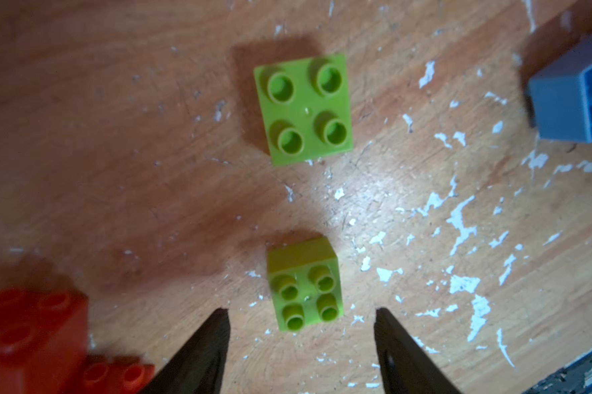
Query: To point the jaws dead-on at the lime brick at (302,88), how much should they move horizontally and vertically in the gripper frame?
[A] 0.0 inches to the right, 3.3 inches down
[B] 0.0 inches to the right, 3.3 inches up
Result: B
